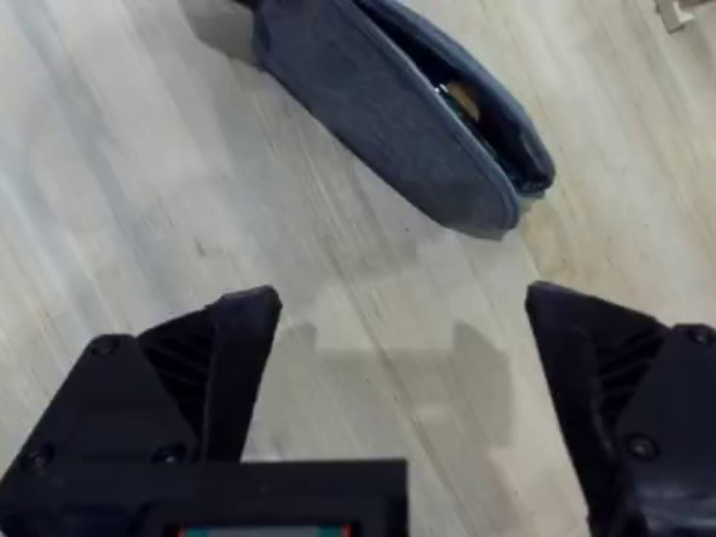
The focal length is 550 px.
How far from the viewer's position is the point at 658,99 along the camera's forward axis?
42.3cm

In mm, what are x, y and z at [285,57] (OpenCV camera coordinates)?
(-47, -140, 363)

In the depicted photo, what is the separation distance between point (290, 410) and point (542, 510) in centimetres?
19.7

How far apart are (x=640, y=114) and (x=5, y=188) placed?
1.522 feet

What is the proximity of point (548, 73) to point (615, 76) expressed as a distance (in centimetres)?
5.7

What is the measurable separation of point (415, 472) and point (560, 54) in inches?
13.24

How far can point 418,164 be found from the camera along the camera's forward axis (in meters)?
0.365

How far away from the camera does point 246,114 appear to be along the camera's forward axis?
15.40 inches

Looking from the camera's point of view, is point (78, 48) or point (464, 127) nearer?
point (464, 127)

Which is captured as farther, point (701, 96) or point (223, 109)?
point (701, 96)

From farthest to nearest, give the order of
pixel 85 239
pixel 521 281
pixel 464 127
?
pixel 521 281 → pixel 85 239 → pixel 464 127

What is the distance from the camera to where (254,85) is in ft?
1.289

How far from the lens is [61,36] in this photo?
383 millimetres

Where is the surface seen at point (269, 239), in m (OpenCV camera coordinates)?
(-0.061, -0.020, 0.387)

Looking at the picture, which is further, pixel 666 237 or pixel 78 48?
pixel 666 237

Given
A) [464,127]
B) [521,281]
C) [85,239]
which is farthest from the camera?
[521,281]

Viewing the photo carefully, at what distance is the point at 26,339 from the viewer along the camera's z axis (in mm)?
368

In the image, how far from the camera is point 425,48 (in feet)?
1.039

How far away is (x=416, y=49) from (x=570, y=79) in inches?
6.46

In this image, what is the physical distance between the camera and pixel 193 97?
1.274ft

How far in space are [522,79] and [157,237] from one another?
0.293 metres

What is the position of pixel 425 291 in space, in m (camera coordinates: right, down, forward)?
(0.050, 0.017, 0.394)

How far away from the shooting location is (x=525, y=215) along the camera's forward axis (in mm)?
406
